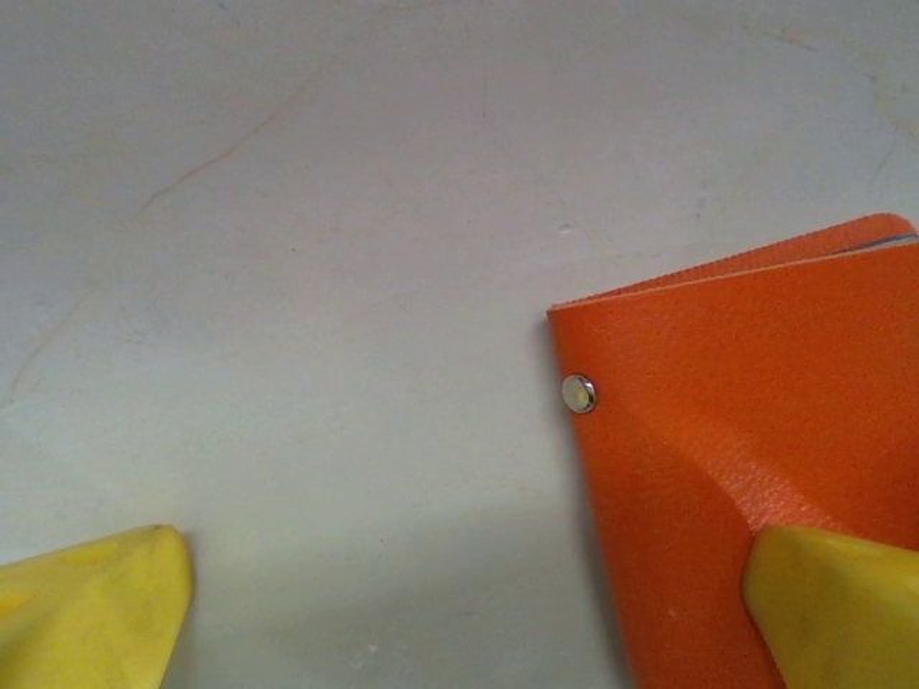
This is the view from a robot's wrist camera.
Gripper tips nearest to the wallet or the silver button? -> silver button
